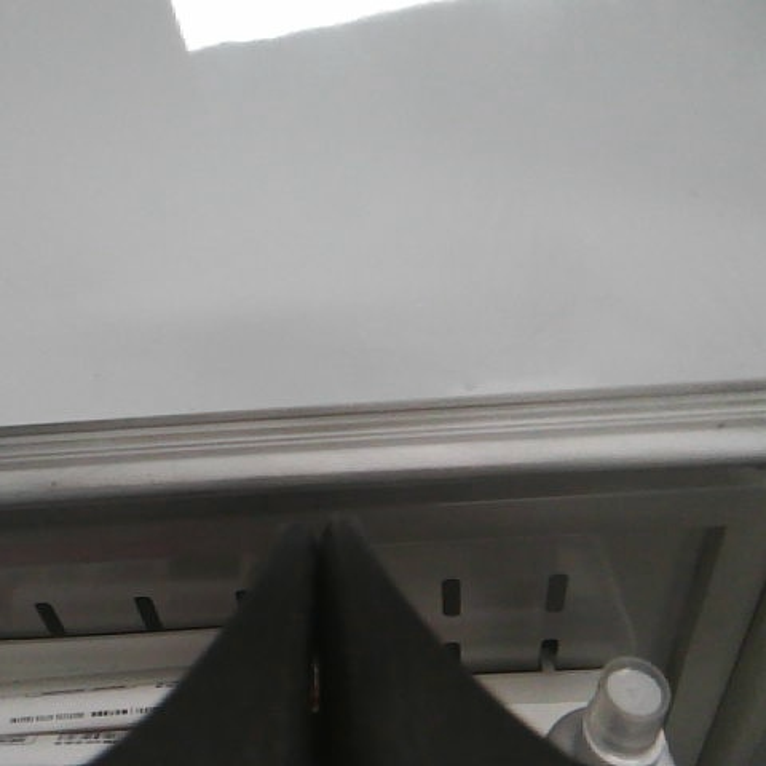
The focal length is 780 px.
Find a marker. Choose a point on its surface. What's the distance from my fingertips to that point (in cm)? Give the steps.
Where the fingertips would meet: at (330, 578), depth ≈ 11.7 cm
Marker: at (118, 706), depth ≈ 30.8 cm
Forward = object depth - fingertip depth = 30.8 - 11.7 = 19.1 cm
Right of the fingertips ≈ -8.2 cm
Down from the fingertips ≈ 10.1 cm
Total distance = √(forward² + right² + down²) = √(19.1² + (-8.2)² + 10.1²) = 23.1 cm
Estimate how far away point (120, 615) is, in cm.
31.3
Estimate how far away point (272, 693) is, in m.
0.072
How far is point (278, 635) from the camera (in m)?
0.082
